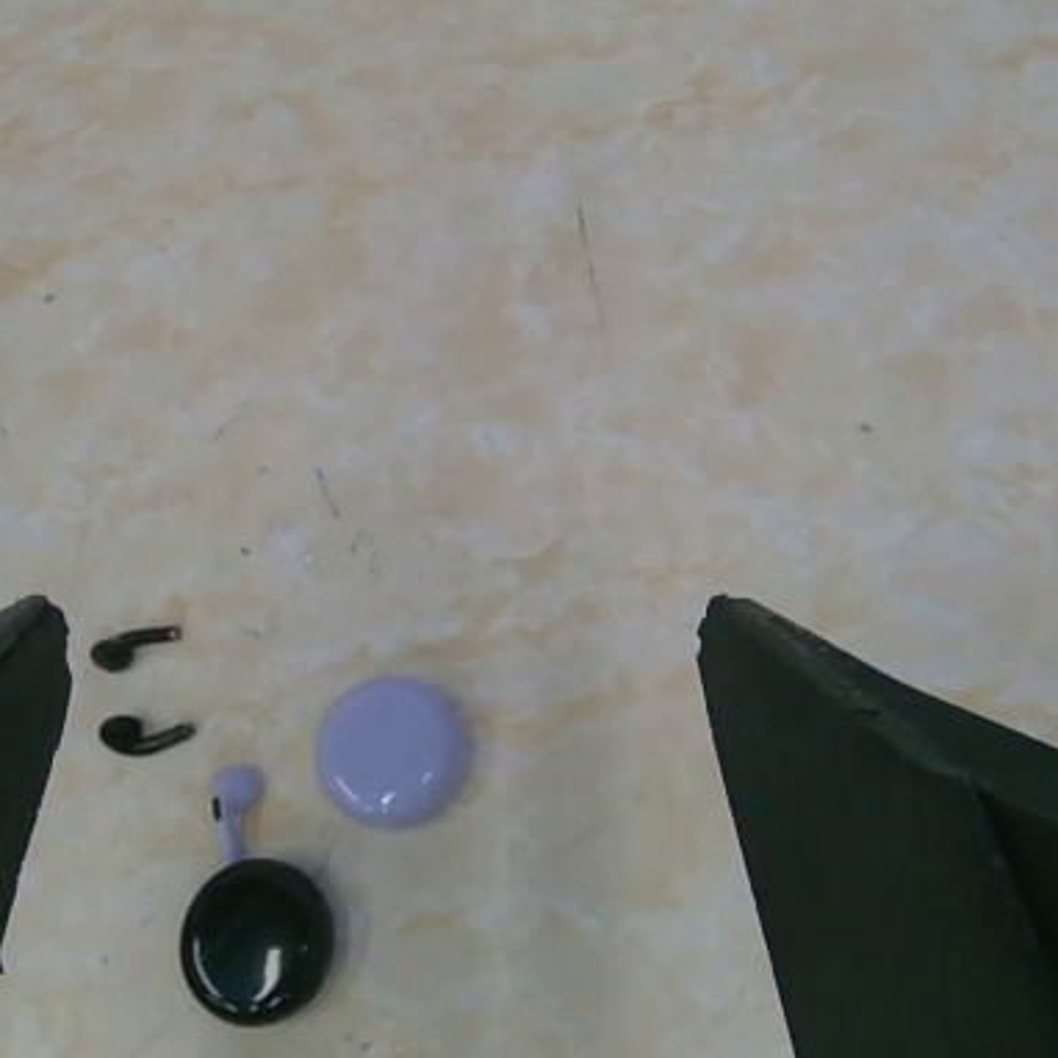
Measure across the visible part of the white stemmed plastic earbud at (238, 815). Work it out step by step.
Actual size ≈ 3.1 cm
Opposite edges: (238, 765), (238, 859)
Size in pixels = 859 - 765 = 94 px
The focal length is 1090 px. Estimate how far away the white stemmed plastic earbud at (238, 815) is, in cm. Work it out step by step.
Distance from the camera = focal length * actual size / size in pixels = 1090 * 3.1 / 94 = 35.9 cm
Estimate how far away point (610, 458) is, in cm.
41.2
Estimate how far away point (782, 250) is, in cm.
44.4
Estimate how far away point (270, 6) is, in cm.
57.5
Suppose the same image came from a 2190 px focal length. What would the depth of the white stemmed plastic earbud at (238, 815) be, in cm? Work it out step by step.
Distance from the camera = focal length * actual size / size in pixels = 2190 * 3.1 / 94 = 72.2 cm
